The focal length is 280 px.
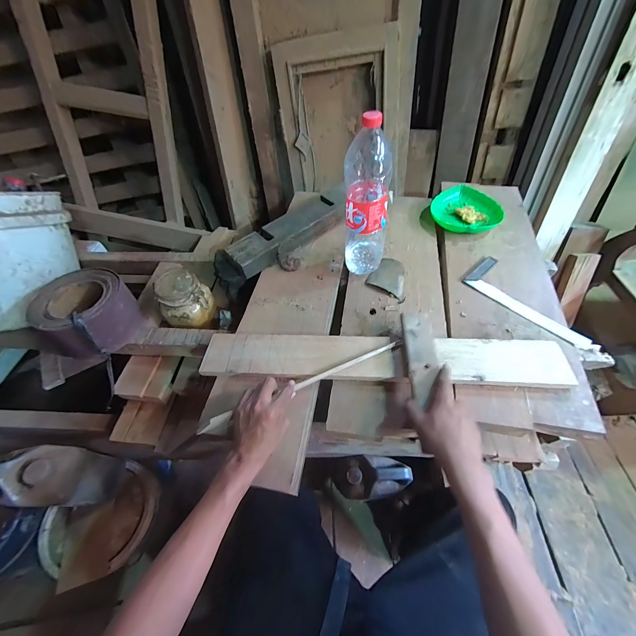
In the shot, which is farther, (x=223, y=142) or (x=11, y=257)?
(x=223, y=142)

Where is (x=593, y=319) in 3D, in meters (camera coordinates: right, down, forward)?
(1.293, 0.007, 1.321)

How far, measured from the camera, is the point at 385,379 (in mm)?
495

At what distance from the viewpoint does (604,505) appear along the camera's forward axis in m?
0.917

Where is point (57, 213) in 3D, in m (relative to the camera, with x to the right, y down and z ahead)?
(-0.624, -0.249, 0.673)

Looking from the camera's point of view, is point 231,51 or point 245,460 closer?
point 245,460

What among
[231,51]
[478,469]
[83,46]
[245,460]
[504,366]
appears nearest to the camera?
[478,469]

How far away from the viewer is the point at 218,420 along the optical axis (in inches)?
17.68

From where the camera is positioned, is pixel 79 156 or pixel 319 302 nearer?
pixel 319 302

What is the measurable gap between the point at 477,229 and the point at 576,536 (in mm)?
994

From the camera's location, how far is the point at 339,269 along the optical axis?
692mm

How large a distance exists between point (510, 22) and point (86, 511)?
176.1 cm

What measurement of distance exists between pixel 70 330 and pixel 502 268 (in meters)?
0.934

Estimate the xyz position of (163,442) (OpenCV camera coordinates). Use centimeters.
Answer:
(-34.6, 27.8, 62.9)

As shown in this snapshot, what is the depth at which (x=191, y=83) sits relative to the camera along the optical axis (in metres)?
0.895

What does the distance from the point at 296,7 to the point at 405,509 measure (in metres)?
1.492

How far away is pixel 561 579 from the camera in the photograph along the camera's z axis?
821mm

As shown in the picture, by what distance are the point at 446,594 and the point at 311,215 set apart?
2.526 feet

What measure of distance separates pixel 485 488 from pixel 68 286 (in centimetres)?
85.3

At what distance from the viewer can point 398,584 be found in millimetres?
446

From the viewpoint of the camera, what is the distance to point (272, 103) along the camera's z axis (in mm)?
845

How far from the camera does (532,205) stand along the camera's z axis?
37.75 inches

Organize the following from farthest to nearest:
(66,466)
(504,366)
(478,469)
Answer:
(66,466) → (504,366) → (478,469)
